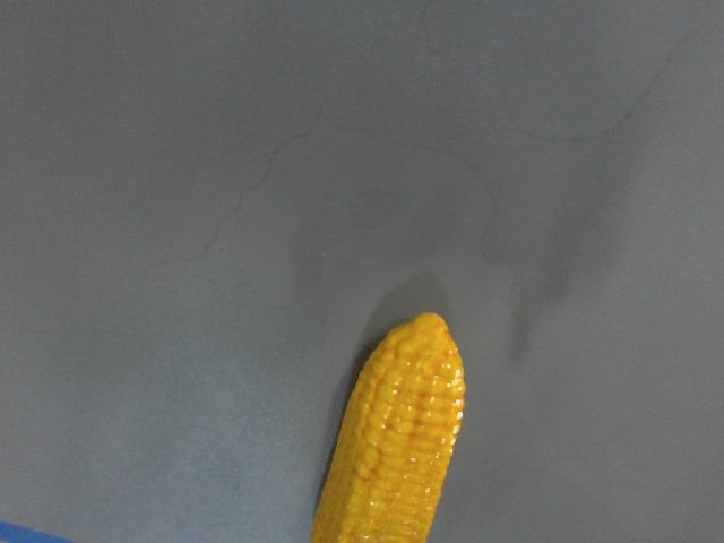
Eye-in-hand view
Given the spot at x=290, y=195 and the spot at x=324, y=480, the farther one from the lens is the spot at x=324, y=480.
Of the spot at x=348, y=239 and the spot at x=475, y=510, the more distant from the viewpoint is the spot at x=475, y=510.
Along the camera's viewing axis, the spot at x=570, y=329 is 209 millimetres out.
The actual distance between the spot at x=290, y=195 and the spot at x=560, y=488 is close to 174 millimetres.
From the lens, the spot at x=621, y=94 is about 182 millimetres away.
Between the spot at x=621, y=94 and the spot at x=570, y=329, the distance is 90 millimetres.
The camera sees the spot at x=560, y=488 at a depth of 232 millimetres.
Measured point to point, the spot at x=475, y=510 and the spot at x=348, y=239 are 137 millimetres apart.
